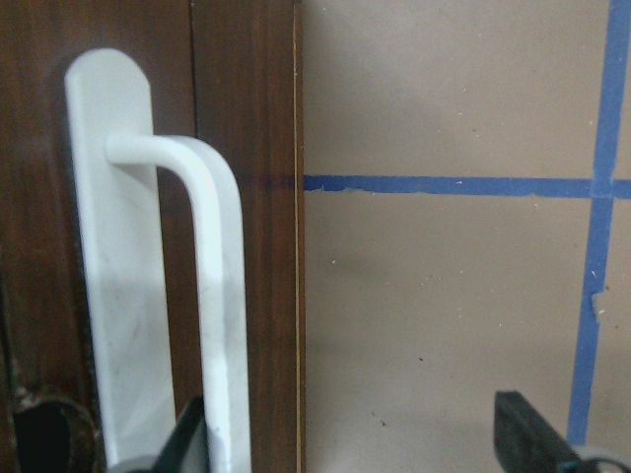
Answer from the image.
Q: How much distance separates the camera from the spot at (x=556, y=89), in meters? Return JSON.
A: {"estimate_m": 0.227}
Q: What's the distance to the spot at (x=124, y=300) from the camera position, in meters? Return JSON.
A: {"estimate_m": 0.124}
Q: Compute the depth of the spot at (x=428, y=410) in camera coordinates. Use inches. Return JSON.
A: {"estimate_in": 11.0}
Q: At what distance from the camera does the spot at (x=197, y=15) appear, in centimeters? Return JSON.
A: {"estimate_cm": 16.0}
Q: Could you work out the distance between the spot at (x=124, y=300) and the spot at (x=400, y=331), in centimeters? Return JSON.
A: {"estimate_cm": 18.8}
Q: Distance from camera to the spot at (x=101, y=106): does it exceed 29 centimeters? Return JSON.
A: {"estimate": false}
